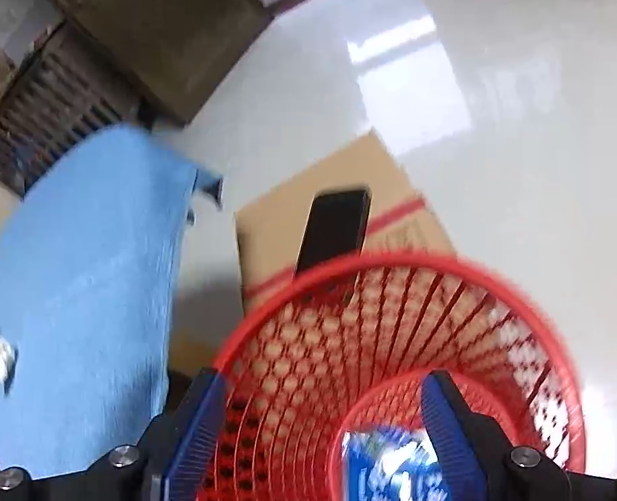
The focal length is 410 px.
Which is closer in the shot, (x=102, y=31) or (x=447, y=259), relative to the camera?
(x=447, y=259)

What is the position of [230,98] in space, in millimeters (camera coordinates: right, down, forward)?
(-399, -774, 1953)

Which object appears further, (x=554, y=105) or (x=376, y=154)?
(x=554, y=105)

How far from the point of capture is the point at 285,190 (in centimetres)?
52.6

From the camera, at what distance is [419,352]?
11.69 inches

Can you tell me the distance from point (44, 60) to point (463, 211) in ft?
7.108

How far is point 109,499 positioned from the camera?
0.188ft

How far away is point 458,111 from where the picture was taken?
108.0 centimetres

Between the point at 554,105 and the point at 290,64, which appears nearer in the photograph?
the point at 554,105

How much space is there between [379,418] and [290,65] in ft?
5.976

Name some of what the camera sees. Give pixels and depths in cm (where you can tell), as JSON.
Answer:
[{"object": "cardboard box", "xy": [380, 189], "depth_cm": 44.9}, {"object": "blue packet", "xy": [391, 473], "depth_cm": 26.2}, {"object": "red mesh basket", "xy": [515, 302]}]

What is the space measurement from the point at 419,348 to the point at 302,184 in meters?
0.284

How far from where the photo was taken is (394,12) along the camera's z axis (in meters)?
1.608

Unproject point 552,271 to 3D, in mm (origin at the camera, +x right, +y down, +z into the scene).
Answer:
(481, 38, 704)

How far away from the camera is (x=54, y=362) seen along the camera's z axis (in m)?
0.314

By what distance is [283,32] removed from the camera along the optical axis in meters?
2.108

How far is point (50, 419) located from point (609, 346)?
0.806 meters

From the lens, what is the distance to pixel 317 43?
5.917 ft
